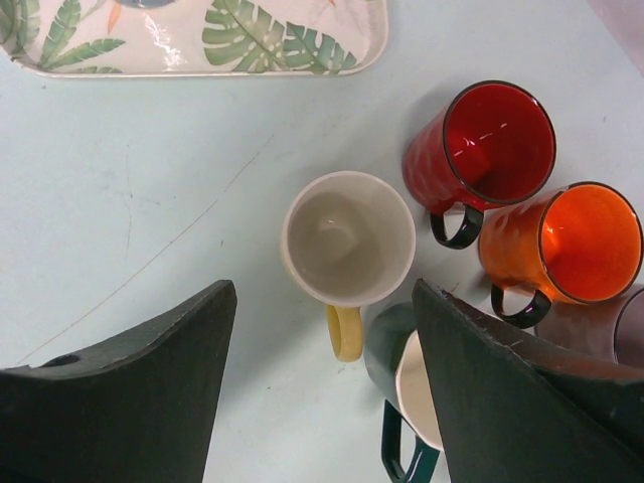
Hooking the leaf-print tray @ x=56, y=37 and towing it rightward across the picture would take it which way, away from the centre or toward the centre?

toward the centre

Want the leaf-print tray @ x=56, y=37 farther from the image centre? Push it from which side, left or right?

right

